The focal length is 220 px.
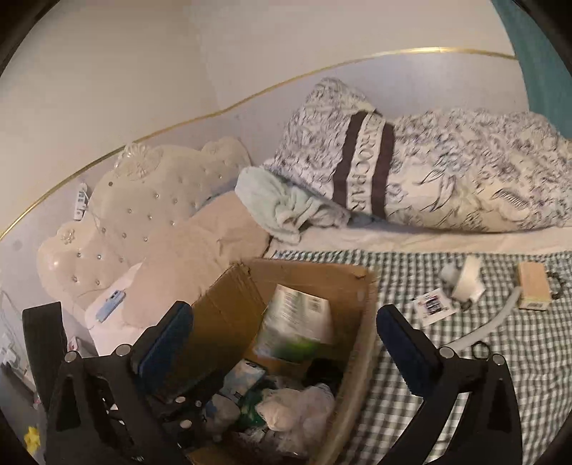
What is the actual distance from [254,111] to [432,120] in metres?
1.189

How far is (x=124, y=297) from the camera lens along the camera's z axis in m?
0.681

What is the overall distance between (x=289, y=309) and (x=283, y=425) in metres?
0.154

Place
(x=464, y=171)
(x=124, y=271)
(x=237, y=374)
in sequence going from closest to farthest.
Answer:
(x=237, y=374)
(x=464, y=171)
(x=124, y=271)

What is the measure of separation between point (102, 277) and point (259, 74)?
4.926 feet

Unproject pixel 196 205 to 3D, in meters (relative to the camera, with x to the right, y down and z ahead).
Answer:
(-0.534, -0.209, 1.234)

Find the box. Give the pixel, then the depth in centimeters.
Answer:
(322, 275), 29.0 centimeters

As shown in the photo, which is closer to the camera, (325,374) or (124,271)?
(325,374)

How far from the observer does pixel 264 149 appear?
149.6 centimetres

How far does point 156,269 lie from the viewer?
0.520 m

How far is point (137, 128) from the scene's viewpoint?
3.257 feet

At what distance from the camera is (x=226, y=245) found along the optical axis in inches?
22.09

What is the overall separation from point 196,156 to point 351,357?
4.638 ft

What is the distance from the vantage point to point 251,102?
4.294ft

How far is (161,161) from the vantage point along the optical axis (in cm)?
107.8

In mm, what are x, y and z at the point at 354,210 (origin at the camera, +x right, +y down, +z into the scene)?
(162, -72, 500)

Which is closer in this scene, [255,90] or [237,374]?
[237,374]

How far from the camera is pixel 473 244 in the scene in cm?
37.3
